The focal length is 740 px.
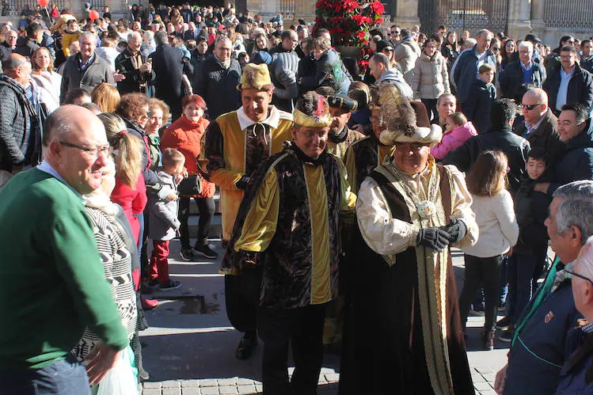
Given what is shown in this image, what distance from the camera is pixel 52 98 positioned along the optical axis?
7.90 metres

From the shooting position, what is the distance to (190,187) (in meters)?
6.96

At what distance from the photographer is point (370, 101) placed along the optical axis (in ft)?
20.2

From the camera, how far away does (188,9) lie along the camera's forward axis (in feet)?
74.4

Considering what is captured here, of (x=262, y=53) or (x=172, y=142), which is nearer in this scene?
(x=172, y=142)

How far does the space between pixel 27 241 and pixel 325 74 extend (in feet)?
21.0

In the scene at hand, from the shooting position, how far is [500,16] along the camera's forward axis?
88.2ft

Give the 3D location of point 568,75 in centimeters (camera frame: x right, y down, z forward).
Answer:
(405, -182, 1095)

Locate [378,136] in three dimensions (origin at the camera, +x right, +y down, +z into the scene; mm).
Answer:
(552, -413, 4994)

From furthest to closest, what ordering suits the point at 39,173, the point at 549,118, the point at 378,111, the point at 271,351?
the point at 549,118 → the point at 378,111 → the point at 271,351 → the point at 39,173

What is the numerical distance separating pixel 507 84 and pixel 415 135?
7.77 meters

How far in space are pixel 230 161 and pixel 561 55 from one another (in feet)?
25.1

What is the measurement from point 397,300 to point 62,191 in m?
2.06

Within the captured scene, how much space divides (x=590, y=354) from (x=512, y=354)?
2.09 feet

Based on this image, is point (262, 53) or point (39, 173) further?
point (262, 53)

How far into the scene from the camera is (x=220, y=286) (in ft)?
22.2

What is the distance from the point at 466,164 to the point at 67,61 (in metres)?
5.68

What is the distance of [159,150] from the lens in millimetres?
6239

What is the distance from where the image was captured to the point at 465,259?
5530 millimetres

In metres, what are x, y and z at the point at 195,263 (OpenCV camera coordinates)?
(-1.01, 0.67, 7.41)

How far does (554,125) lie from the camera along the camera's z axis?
20.4ft

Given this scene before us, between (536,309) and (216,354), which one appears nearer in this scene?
(536,309)

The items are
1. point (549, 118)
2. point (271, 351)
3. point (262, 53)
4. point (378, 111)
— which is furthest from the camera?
point (262, 53)
